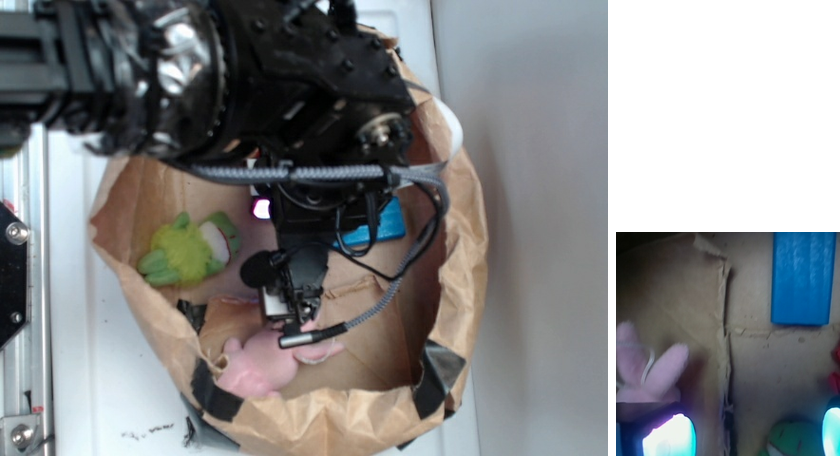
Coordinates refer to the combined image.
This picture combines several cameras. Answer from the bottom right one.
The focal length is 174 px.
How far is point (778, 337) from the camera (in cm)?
11.0
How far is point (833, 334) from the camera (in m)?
0.103
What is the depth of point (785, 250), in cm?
8.3
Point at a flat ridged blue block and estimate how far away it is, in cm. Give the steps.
Position in the image: (804, 274)
Edges: (772, 273), (832, 275)
Size in pixels = √((832 - 772)² + (275 - 273)²) = 60 px
Physical size ≈ 3.0 cm
Distance = focal length × physical size / size in pixels = 174 × 3.0 / 60 = 8.7 cm
